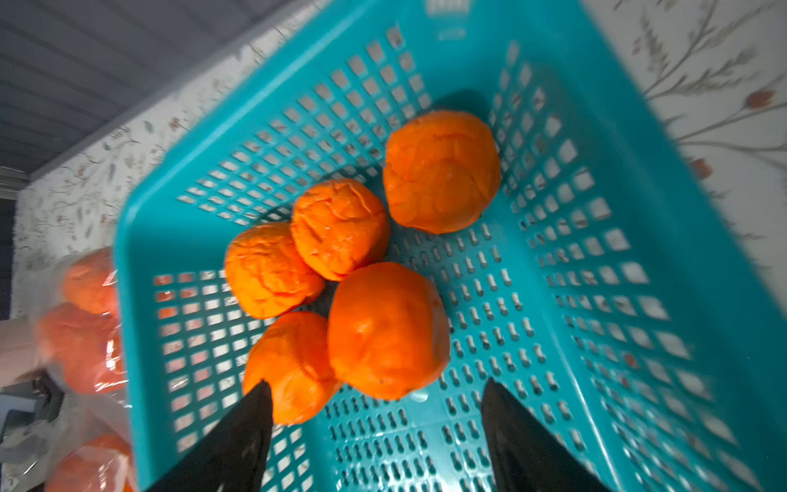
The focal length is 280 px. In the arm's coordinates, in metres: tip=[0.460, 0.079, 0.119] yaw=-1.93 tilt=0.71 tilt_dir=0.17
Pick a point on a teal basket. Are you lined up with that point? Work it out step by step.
Teal basket: at (124, 298)
Where the gripper would land, going straight down: (419, 364)
Error right in the image ≈ -0.174 m
Error up in the image ≈ 0.026 m
Image right, in the arm's axes = (cos(yaw), sin(yaw)) = (cos(-1.93), sin(-1.93)) = (-0.352, -0.936)
Image up, in the arm's axes = (-sin(yaw), cos(yaw)) = (0.936, -0.352)
Move = error right × image right + error up × image up = -0.174 × (-0.352, -0.936) + 0.026 × (0.936, -0.352) = (0.086, 0.154) m
Goal = tip + move = (0.460, 0.079) + (0.086, 0.154) = (0.546, 0.233) m
Length of the move = √(0.086² + 0.154²) = 0.176 m
Lined up (within 0.02 m)? 0.176 ≥ 0.02, so no
